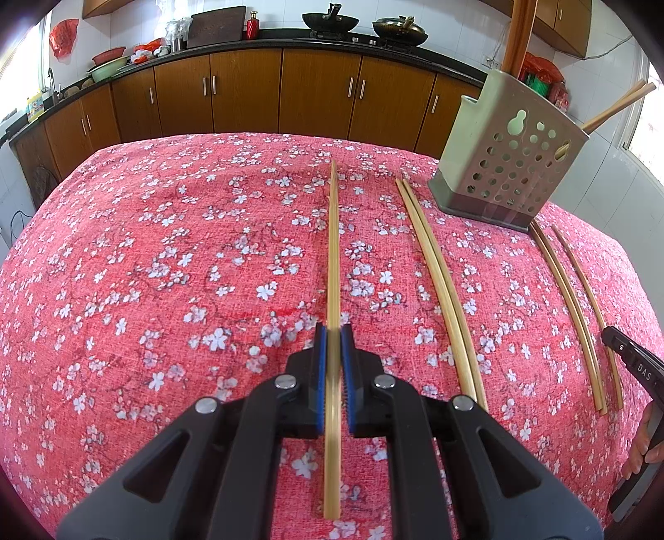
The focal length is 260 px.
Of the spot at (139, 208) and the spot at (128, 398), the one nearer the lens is the spot at (128, 398).
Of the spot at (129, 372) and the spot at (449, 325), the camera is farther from the spot at (449, 325).
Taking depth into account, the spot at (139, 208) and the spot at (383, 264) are 21 centimeters apart.
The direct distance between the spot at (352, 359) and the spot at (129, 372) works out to 12 centimeters.
